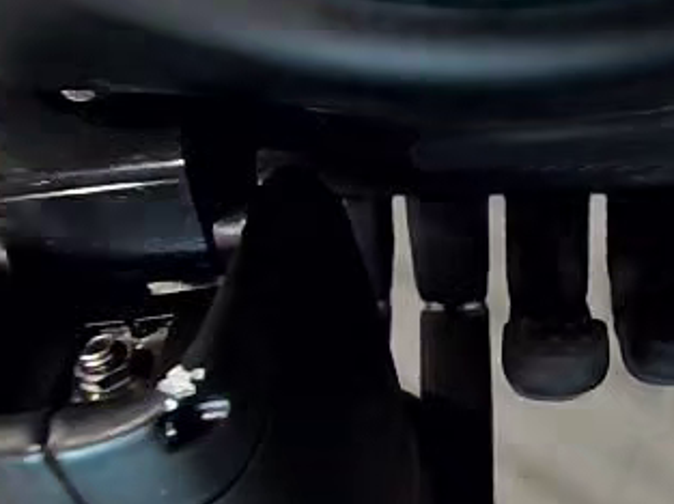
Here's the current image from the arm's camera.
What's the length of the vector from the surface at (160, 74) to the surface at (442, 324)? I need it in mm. 88 mm
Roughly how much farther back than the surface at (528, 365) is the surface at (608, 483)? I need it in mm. 454 mm
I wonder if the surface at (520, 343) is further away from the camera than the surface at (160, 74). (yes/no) yes
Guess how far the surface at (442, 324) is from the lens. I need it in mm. 132 mm
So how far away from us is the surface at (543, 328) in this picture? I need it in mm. 129 mm
